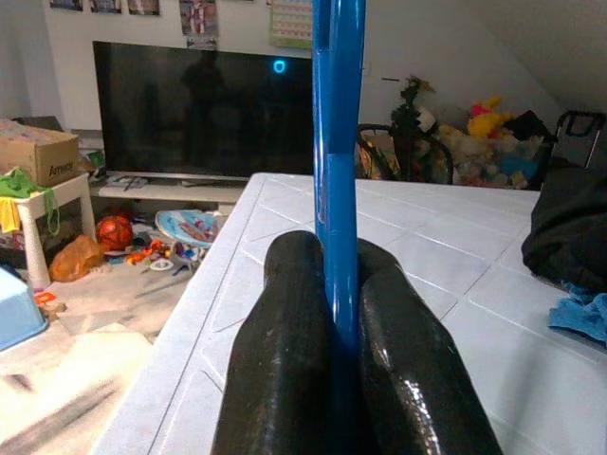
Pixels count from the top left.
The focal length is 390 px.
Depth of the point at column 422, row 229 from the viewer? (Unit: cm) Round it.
51 centimeters
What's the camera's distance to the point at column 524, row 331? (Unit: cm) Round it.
30 centimeters
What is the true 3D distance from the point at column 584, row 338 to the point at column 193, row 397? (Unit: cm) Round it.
29 centimeters
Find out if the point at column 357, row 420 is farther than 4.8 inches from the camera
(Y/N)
N
